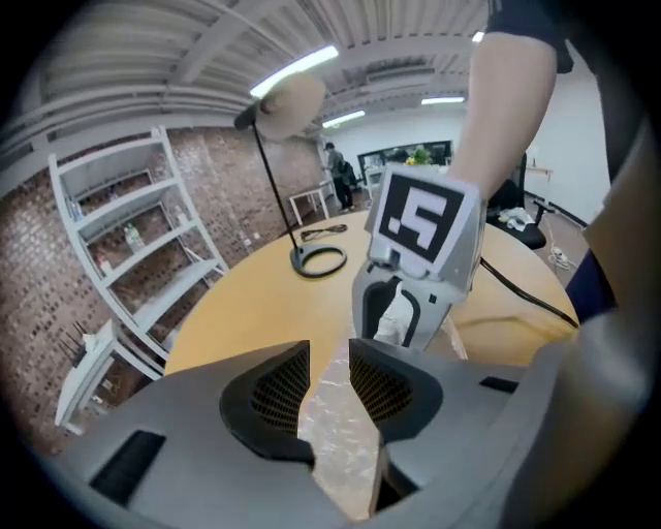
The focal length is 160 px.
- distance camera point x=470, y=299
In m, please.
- 0.211 m.
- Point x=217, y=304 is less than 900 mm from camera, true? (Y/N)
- Y.
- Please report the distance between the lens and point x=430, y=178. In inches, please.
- 3.0 in.
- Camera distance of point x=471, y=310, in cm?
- 19.4 cm.
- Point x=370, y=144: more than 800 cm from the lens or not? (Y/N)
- N.
